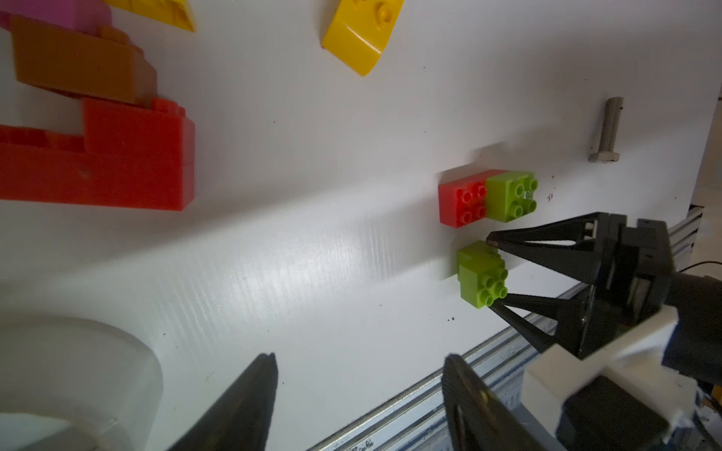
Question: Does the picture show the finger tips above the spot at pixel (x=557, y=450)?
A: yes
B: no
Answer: A

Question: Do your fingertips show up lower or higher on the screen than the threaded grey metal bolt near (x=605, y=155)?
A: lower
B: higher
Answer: A

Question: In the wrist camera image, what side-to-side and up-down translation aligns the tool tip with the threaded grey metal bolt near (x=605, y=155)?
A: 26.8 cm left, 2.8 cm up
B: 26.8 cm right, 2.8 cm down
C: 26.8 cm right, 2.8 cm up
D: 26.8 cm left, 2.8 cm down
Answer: C

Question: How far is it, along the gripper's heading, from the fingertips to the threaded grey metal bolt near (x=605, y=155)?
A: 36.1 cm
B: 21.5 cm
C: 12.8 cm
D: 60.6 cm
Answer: B

